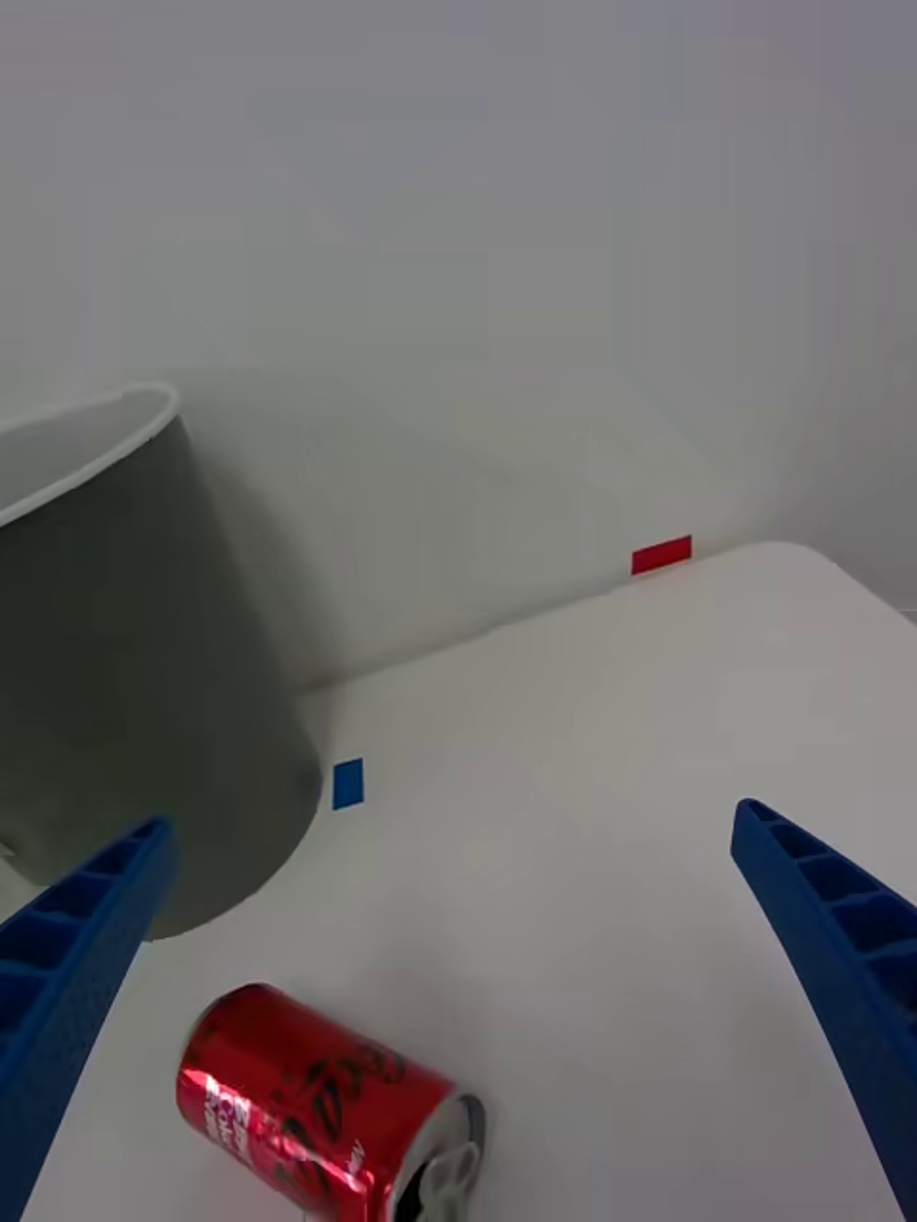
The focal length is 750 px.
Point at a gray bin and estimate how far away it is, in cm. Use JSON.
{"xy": [134, 667], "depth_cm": 31.1}
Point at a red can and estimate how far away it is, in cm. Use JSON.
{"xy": [323, 1125], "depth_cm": 23.3}
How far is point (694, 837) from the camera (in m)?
0.341
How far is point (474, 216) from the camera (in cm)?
39.2
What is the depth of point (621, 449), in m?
0.480
